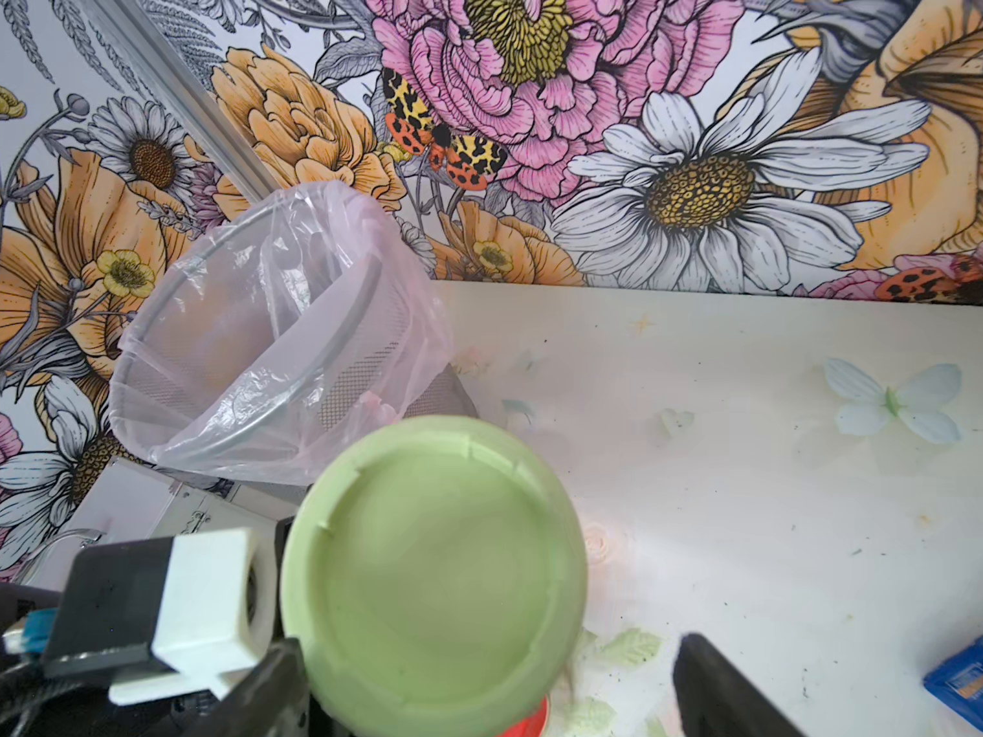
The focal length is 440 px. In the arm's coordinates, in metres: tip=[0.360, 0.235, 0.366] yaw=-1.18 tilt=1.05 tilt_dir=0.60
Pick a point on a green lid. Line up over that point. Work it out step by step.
Green lid: pixel (434, 564)
Spot straight below the gripper: (514, 658)
Gap right in the image ≈ -0.021 m
Gap up in the image ≈ 0.020 m
Image right, in the arm's axes = (cos(yaw), sin(yaw)) = (cos(-1.18), sin(-1.18)) = (0.381, -0.925)
Image up, in the arm's axes = (-sin(yaw), cos(yaw)) = (0.925, 0.381)
Move = gap right × image right + gap up × image up = -0.021 × (0.381, -0.925) + 0.020 × (0.925, 0.381) = (0.010, 0.027) m
Goal = tip + move = (0.360, 0.235) + (0.010, 0.027) = (0.370, 0.262) m
Distance to move = √(0.010² + 0.027²) = 0.029 m
Lined up before the move (within 0.02 m)? 0.029 ≥ 0.02, so no
